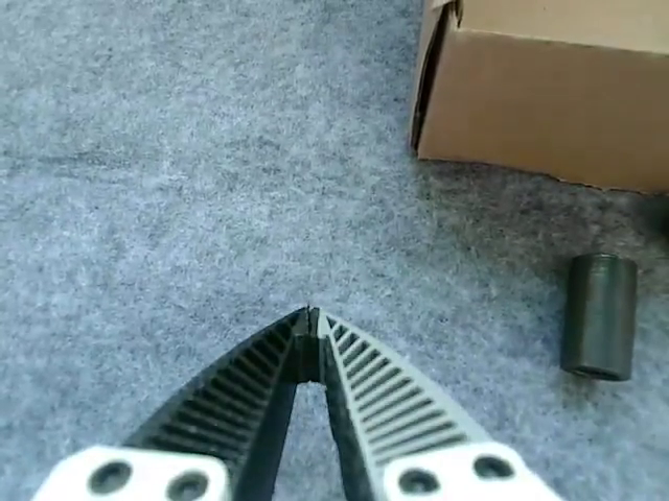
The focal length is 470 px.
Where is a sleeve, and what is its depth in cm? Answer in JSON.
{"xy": [600, 312], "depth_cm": 12.9}
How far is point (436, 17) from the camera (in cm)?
11.3
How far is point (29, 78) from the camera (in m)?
0.18
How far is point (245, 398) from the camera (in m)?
0.09
